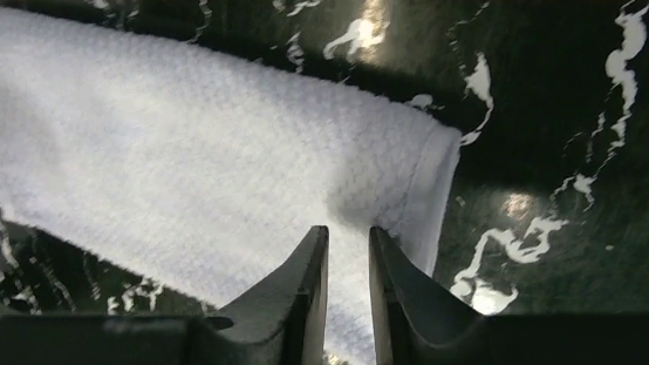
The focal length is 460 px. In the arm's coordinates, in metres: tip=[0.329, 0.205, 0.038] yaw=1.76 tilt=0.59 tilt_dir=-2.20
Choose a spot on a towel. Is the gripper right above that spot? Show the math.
Towel: pixel (182, 161)
Spot straight below the gripper: (365, 216)
Offset right in the picture ≈ -0.084 m
Offset up in the picture ≈ 0.006 m
Picture right, in the arm's axes = (cos(yaw), sin(yaw)) = (cos(1.76), sin(1.76)) = (-0.188, 0.982)
Picture up, in the arm's axes = (-sin(yaw), cos(yaw)) = (-0.982, -0.188)
Move = offset right × picture right + offset up × picture up = -0.084 × (-0.188, 0.982) + 0.006 × (-0.982, -0.188) = (0.010, -0.084) m
New position = tip + move = (0.329, 0.205) + (0.010, -0.084) = (0.339, 0.121) m
Distance to move = √(0.010² + (-0.084)²) = 0.085 m
Lined up (within 0.02 m)? 0.085 ≥ 0.02, so no
